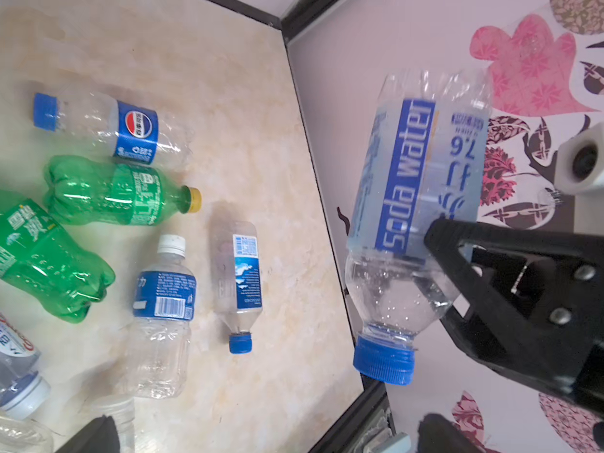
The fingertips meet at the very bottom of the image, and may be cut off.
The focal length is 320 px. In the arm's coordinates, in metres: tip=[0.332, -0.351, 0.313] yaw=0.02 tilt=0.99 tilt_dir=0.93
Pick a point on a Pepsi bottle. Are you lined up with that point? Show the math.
Pepsi bottle: at (122, 129)
Where the gripper would land if it went straight down: (43, 374)
Offset right in the picture ≈ 0.026 m
Offset up in the picture ≈ 0.226 m
Picture right, in the arm's axes = (cos(yaw), sin(yaw)) = (cos(0.02), sin(0.02)) = (1.000, 0.020)
Picture up, in the arm's axes = (-sin(yaw), cos(yaw)) = (-0.020, 1.000)
Move = offset right × picture right + offset up × picture up = 0.026 × (1.000, 0.020) + 0.226 × (-0.020, 1.000) = (0.021, 0.227) m
New position = tip + move = (0.332, -0.351) + (0.021, 0.227) = (0.353, -0.124) m
Length of the move = √(0.021² + 0.227²) = 0.228 m
Lined up (within 0.02 m)? 0.228 ≥ 0.02, so no
